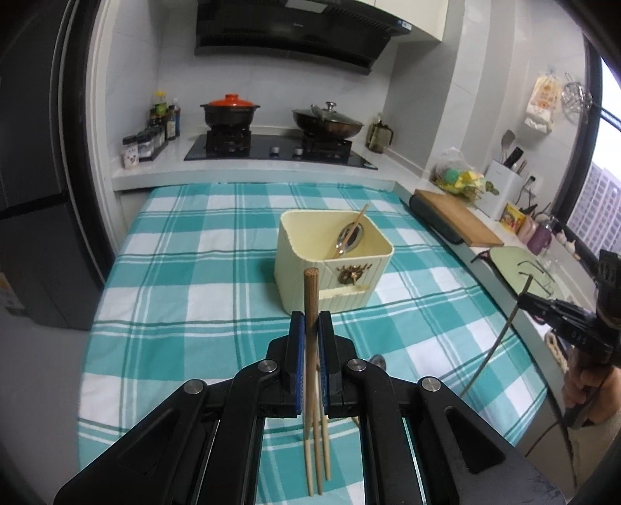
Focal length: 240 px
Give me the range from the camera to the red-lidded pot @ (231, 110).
approx. 740 millimetres

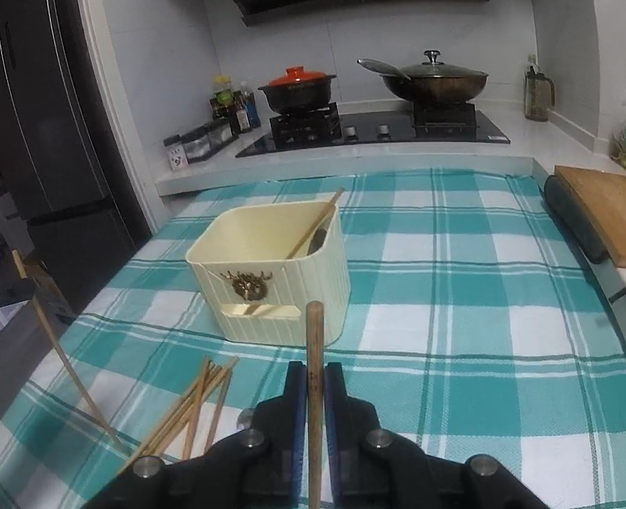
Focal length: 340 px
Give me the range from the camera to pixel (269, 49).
approx. 1163 millimetres

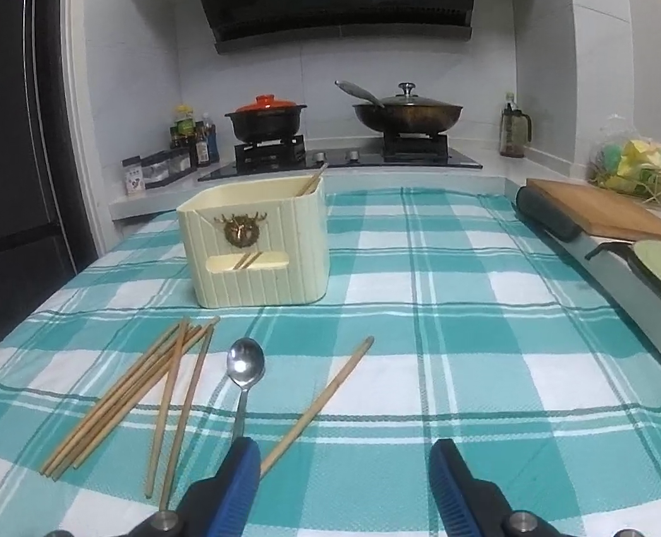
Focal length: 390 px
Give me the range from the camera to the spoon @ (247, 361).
approx. 323 millimetres

